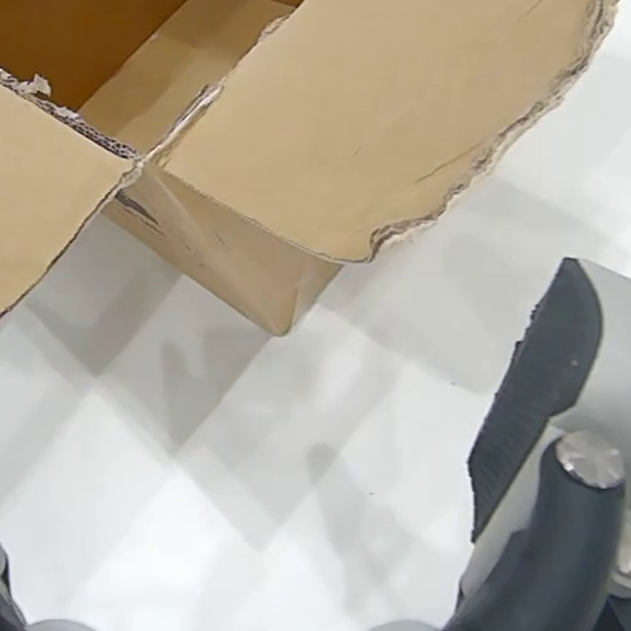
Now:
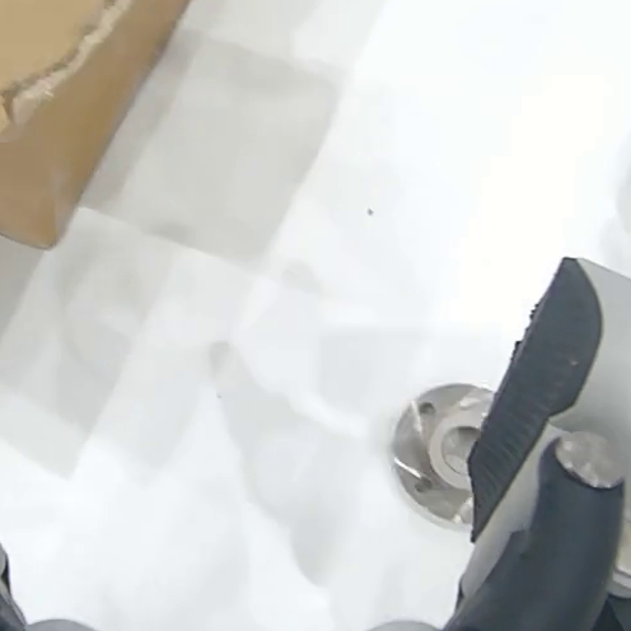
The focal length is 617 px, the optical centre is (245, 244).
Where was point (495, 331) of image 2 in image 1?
out of view
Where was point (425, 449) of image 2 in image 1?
hidden
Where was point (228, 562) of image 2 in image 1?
out of view
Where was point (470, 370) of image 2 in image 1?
out of view
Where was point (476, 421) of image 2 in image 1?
out of view
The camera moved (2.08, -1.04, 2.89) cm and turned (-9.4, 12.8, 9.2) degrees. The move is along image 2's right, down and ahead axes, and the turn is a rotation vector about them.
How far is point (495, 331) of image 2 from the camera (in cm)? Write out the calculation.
In image 1: out of view, so can't triangulate
Depth by eye ≈ 26.7 cm
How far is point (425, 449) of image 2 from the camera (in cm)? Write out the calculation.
In image 1: hidden, so can't triangulate
Depth by eye ≈ 26.2 cm
